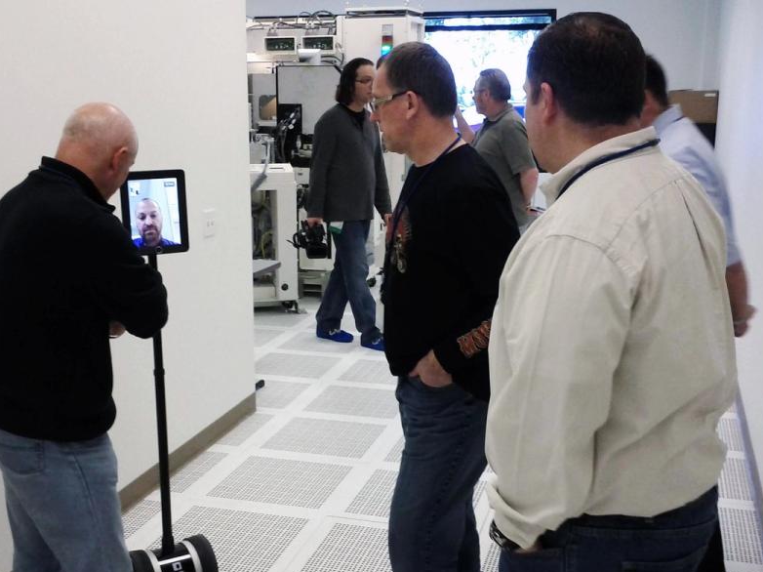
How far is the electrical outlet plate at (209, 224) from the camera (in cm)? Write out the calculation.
Opposite edges: (208, 208), (208, 239)
Actual size ≈ 13.4 cm
Size in the image = 239 − 208 = 31 px
Focal length ≈ 860 px
Depth = focal length × actual size ÷ size in the image = 860 × 13.4 ÷ 31 = 371.7 cm
